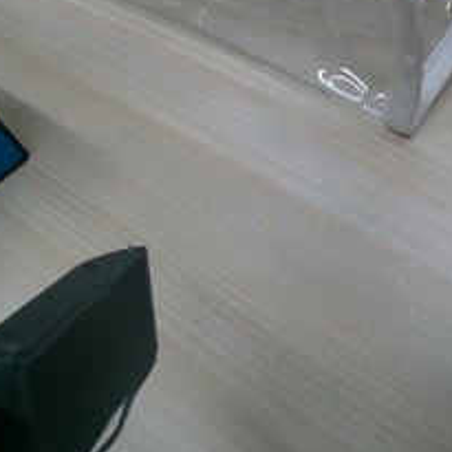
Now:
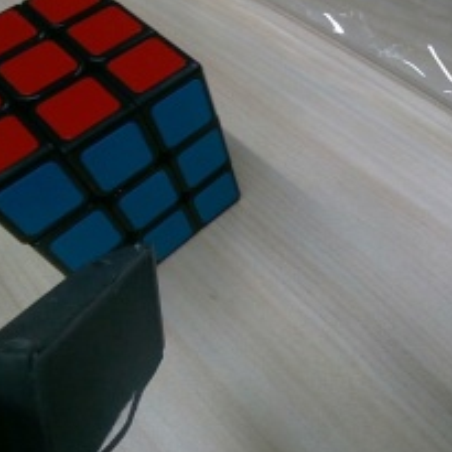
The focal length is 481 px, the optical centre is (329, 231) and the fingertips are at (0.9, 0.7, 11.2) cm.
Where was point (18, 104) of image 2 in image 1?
out of view
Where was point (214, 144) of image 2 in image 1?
out of view
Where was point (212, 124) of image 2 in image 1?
out of view
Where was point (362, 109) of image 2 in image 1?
[154, 63]
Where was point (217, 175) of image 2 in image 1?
out of view
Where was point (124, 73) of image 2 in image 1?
out of view
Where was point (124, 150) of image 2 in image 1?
out of view
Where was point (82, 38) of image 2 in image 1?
out of view
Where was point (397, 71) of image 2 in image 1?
[190, 26]
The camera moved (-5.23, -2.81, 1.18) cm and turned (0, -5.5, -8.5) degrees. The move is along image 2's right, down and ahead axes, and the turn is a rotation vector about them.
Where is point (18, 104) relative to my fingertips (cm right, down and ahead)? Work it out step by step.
Match in image 1: out of view, so can't triangulate
Depth by eye ≈ 10.6 cm
Right of the camera = (x − centre x) × depth ÷ focal length = (18 − 329) × 10.6 ÷ 481 = -6.9 cm
Down from the camera = (y − centre y) × depth ÷ focal length = (104 − 231) × 10.6 ÷ 481 = -2.8 cm
From the fingertips = (right, down, depth) − fingertips = (-6.9, -2.8, 10.6) − (0.9, 0.7, 11.2) = (-7.8, -3.5, -0.6) cm
Between the fingers? no
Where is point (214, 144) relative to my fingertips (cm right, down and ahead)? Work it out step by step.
Match in image 1: out of view, so can't triangulate
Depth by eye ≈ 13.4 cm
Right of the camera = (x − centre x) × depth ÷ focal length = (214 − 329) × 13.4 ÷ 481 = -3.2 cm
Down from the camera = (y − centre y) × depth ÷ focal length = (144 − 231) × 13.4 ÷ 481 = -2.4 cm
From the fingertips = (right, down, depth) − fingertips = (-3.2, -2.4, 13.4) − (0.9, 0.7, 11.2) = (-4.1, -3.1, 2.2) cm
Between the fingers? no
